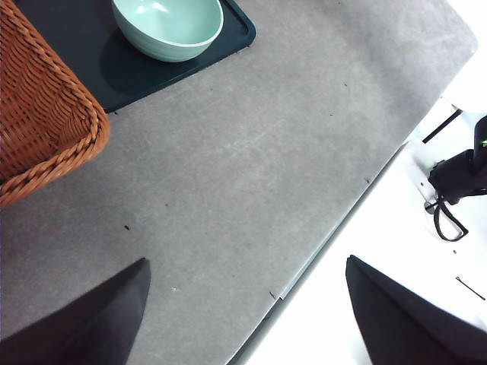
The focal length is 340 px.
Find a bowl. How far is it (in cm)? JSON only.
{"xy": [167, 26], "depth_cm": 42.5}
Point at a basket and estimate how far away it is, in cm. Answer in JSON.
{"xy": [46, 121], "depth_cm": 30.8}
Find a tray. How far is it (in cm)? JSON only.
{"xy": [92, 61], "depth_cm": 36.5}
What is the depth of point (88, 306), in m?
0.09
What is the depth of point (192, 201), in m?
0.36
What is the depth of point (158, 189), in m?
0.35
